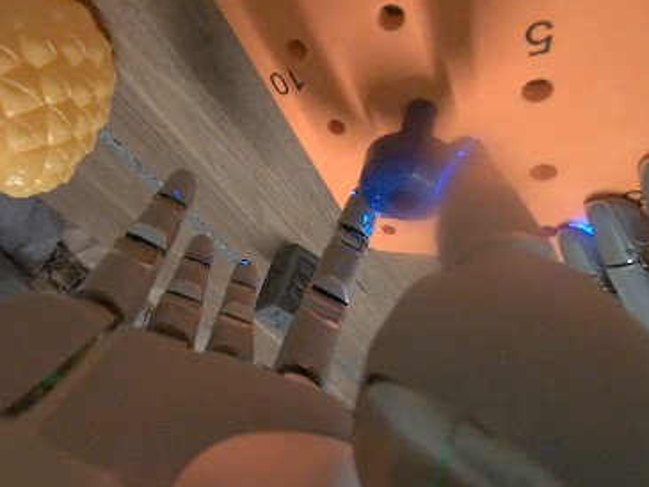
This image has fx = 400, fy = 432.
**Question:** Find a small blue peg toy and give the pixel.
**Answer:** <411, 173>

